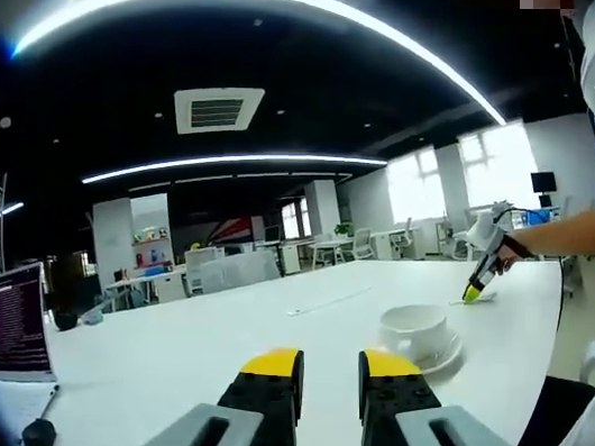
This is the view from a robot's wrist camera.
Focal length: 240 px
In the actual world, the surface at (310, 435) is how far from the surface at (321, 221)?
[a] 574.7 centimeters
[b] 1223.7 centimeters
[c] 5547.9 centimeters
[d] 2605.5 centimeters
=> a
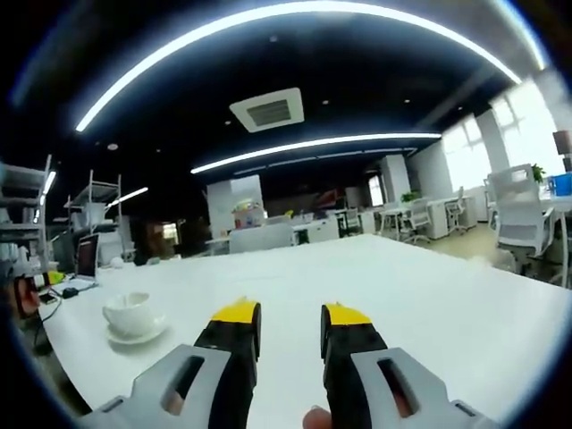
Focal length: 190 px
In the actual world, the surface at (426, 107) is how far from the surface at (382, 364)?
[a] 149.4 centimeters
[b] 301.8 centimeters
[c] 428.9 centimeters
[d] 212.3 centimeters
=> c
